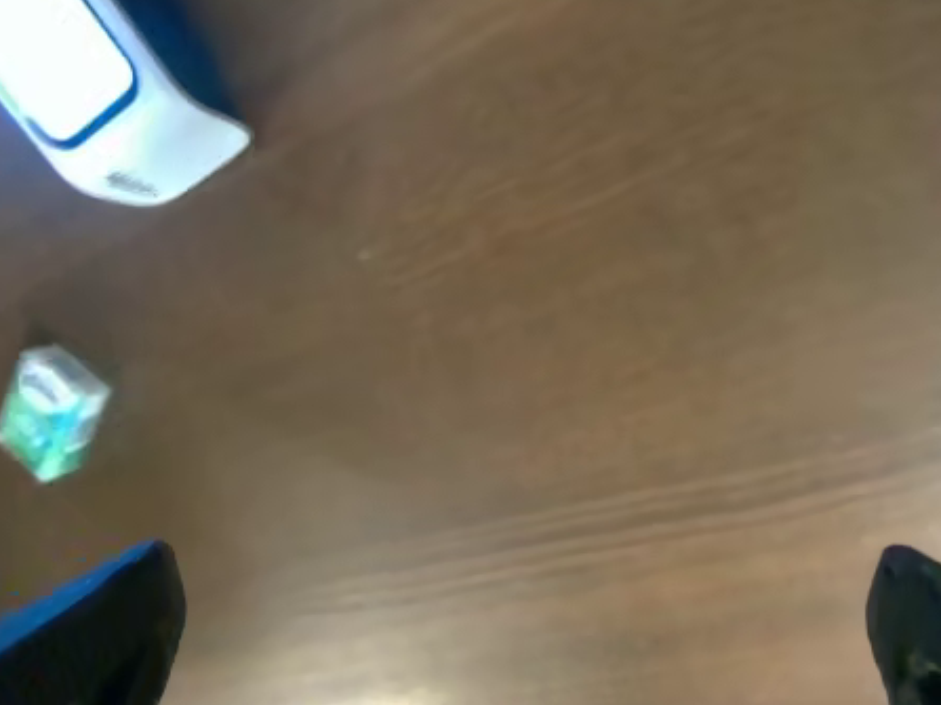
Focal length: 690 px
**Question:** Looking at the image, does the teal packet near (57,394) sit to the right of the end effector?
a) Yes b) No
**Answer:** b) No

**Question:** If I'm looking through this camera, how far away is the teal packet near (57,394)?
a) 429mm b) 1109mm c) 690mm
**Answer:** a) 429mm

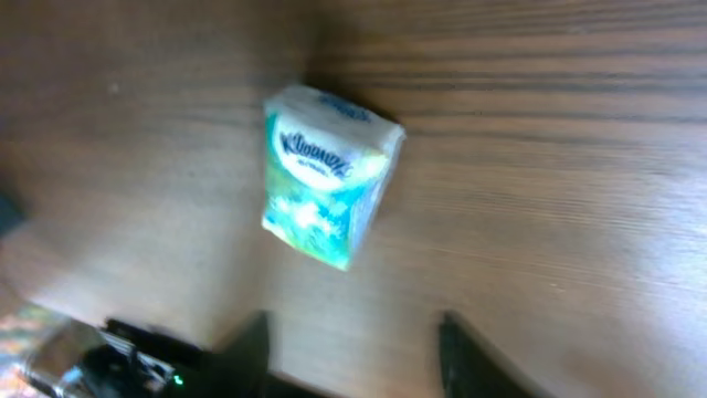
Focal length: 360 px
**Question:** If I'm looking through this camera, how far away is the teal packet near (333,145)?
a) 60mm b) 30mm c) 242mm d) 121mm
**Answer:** d) 121mm

